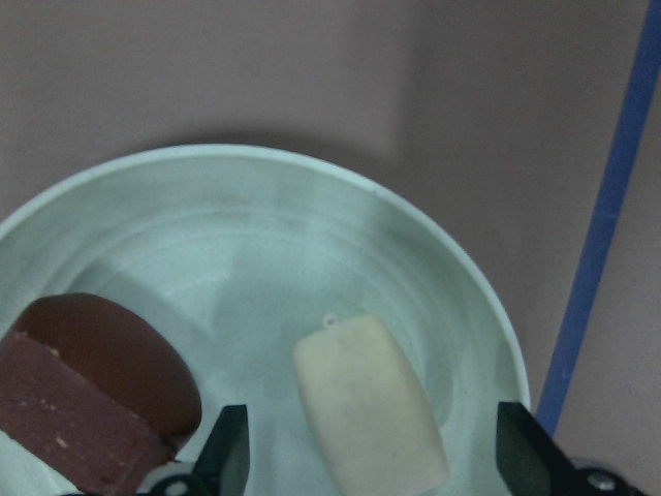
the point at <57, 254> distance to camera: 6 inches
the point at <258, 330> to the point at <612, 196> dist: 5 inches
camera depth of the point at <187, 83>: 6 inches
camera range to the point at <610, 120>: 7 inches
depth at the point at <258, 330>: 7 inches
